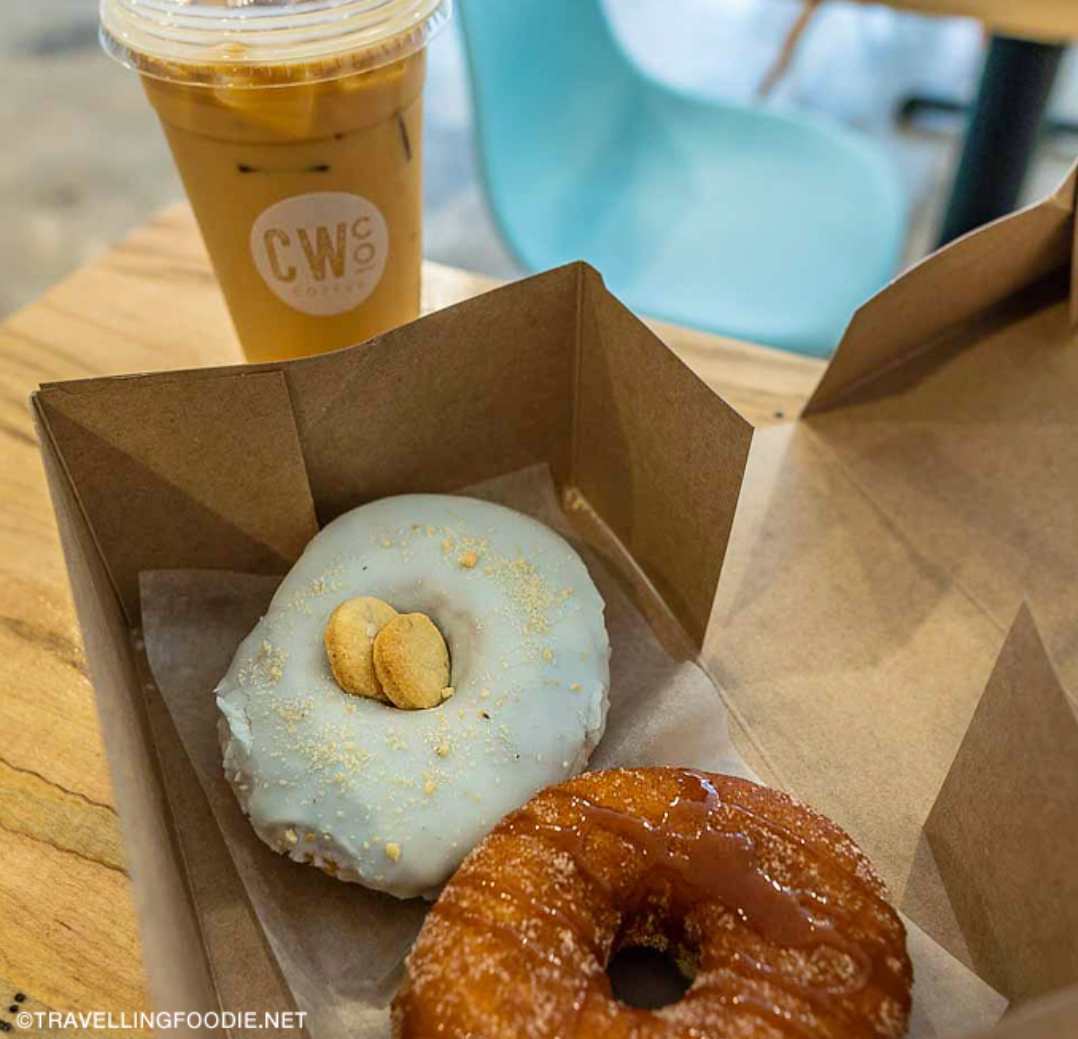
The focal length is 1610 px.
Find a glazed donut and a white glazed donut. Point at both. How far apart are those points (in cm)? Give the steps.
Glazed donut: pixel (674, 898), depth ≈ 33.0 cm
White glazed donut: pixel (436, 753), depth ≈ 34.5 cm
Difference across the image ≈ 5.7 cm
Depth difference = 34.5 − 33.0 = 1.5 cm
Total distance = √(difference across the image² + depth difference²) = √(5.7² + 1.5²) = 5.9 cm
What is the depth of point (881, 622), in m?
0.393
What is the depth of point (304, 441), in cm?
37.7
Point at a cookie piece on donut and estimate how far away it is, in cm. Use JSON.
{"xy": [356, 645], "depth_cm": 35.9}
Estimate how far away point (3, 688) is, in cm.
37.2
